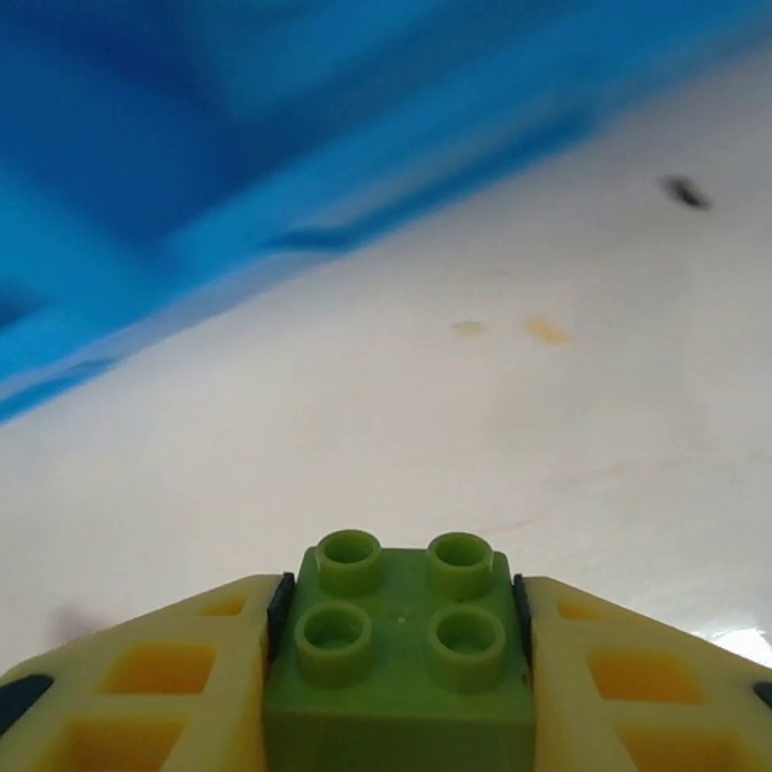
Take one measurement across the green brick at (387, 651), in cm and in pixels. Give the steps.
True span ≈ 2.7 cm
Edges: (280, 651), (521, 651)
Span in the image = 521 - 280 = 241 px
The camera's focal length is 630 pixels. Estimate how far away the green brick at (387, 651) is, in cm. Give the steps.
Distance from the camera = focal length * true span / span in the image = 630 * 2.7 / 241 = 7.1 cm
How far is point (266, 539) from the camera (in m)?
0.22
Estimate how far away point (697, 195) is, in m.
0.16
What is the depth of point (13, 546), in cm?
25.9
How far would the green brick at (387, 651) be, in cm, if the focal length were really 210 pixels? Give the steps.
Distance from the camera = focal length * true span / span in the image = 210 * 2.7 / 241 = 2.4 cm
